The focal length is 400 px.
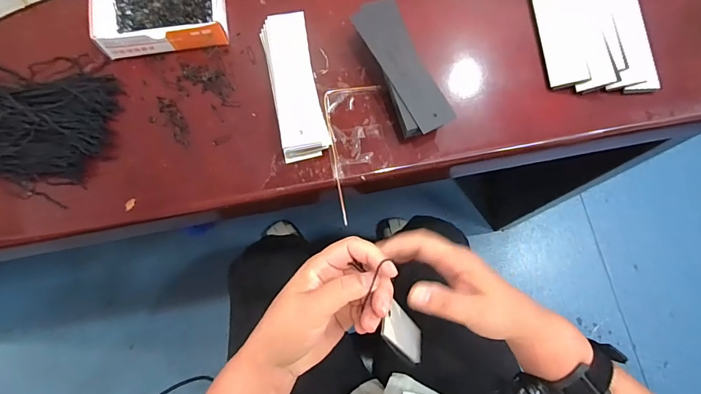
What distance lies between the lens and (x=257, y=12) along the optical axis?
39.3 cm

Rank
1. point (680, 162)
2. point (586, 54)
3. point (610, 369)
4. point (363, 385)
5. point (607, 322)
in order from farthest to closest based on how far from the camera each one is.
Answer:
1. point (680, 162)
2. point (607, 322)
3. point (363, 385)
4. point (586, 54)
5. point (610, 369)

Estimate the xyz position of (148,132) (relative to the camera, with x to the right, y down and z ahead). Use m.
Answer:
(-0.178, -0.057, 0.361)

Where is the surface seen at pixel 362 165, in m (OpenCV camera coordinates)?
(0.010, -0.027, 0.351)

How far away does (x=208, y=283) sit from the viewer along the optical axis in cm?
104.5

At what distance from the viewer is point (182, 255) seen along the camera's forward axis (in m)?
1.044

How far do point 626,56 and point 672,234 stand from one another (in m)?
0.948

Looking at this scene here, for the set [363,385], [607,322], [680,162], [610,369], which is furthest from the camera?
[680,162]

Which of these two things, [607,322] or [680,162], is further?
[680,162]

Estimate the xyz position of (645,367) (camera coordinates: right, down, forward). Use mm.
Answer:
(721, 417, 958)

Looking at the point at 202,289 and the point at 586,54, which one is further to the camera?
the point at 202,289

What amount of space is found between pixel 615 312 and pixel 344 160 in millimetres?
990

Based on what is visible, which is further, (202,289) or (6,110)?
(202,289)

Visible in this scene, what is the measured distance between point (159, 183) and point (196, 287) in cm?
76.6

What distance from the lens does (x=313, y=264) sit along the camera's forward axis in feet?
1.011

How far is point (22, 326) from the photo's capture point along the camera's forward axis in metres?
1.001

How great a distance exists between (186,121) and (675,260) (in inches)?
47.89

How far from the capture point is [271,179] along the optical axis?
35.0cm

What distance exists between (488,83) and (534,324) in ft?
0.715

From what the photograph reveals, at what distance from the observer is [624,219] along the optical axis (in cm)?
107.0

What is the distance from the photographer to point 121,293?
1.032 meters

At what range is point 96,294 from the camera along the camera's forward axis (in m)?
1.029

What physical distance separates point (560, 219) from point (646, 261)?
0.787 ft
